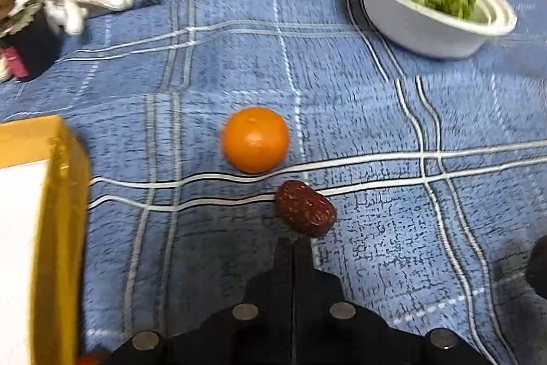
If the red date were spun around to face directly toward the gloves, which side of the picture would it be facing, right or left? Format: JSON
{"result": "left"}
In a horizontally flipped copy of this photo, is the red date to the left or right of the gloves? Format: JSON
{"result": "left"}
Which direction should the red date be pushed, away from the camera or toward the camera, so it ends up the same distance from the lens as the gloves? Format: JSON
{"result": "away from the camera"}
